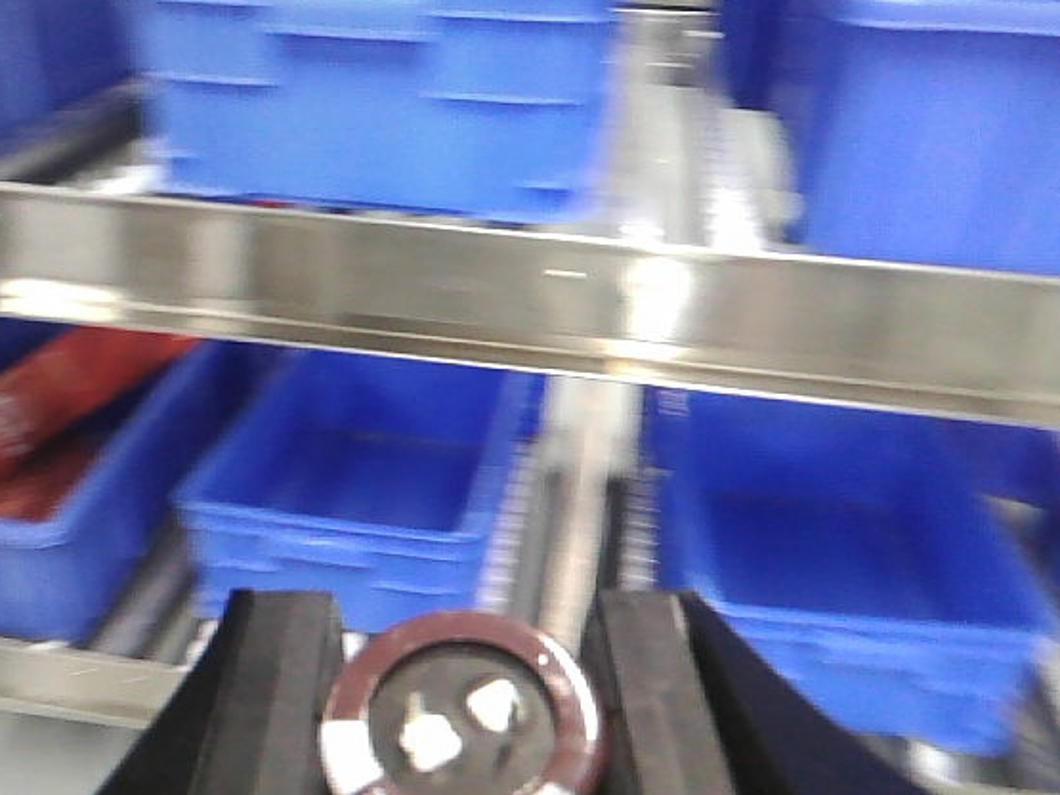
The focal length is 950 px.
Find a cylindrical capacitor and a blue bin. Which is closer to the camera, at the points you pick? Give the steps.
Cylindrical capacitor: pixel (457, 738), depth ≈ 10.2 cm
Blue bin: pixel (354, 478), depth ≈ 135.4 cm
Depths: 10.2 < 135.4
Closer: cylindrical capacitor
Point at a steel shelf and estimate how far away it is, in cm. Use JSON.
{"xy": [423, 279], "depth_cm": 64.7}
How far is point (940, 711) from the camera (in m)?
0.967
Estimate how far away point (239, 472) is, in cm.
116.8
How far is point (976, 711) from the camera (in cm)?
95.8
